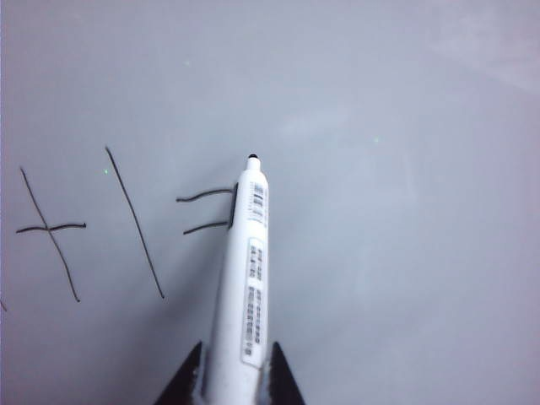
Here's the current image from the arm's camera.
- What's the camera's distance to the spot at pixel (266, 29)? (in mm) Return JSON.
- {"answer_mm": 174}
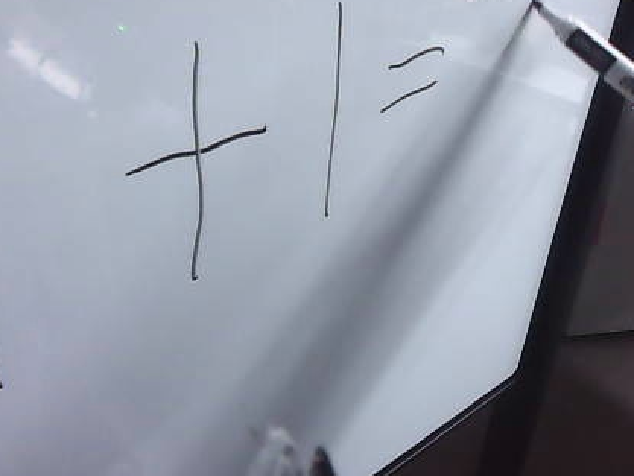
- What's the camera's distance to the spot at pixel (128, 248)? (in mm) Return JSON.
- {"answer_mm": 280}
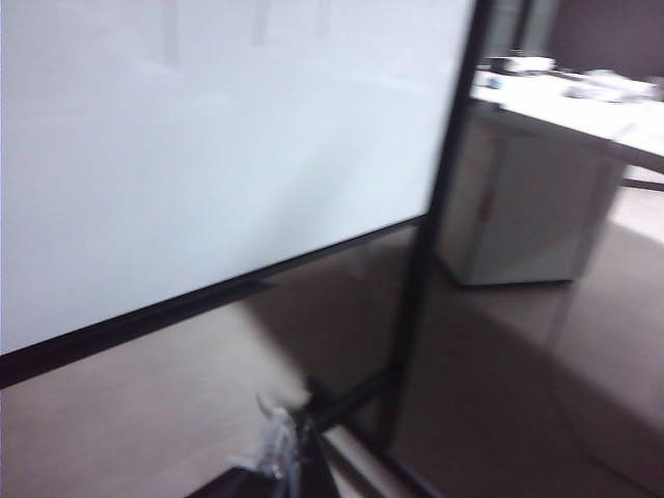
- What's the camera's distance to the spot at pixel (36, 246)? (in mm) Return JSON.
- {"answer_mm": 384}
